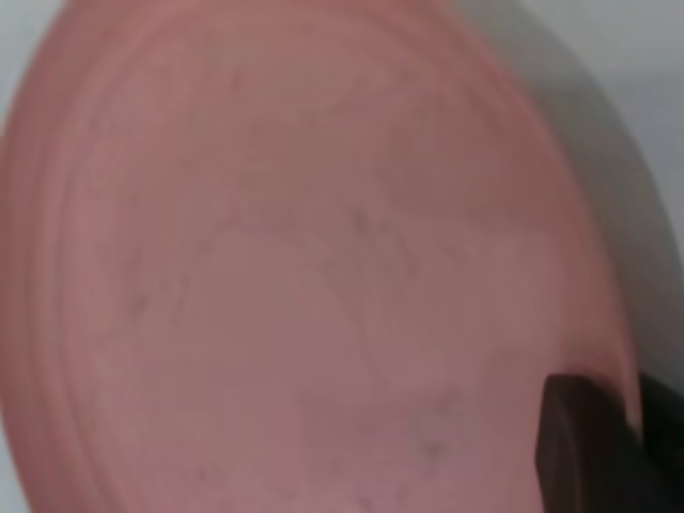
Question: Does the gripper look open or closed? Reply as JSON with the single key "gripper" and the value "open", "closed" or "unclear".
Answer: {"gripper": "closed"}

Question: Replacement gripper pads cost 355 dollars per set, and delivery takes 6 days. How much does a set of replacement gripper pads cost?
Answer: A set of replacement gripper pads costs 355 dollars.

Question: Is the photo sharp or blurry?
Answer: The photo is blurry, with soft edges and little fine detail.

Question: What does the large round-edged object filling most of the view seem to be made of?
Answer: Probably plastic

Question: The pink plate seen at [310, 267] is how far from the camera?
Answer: Roughly 0.156 m.

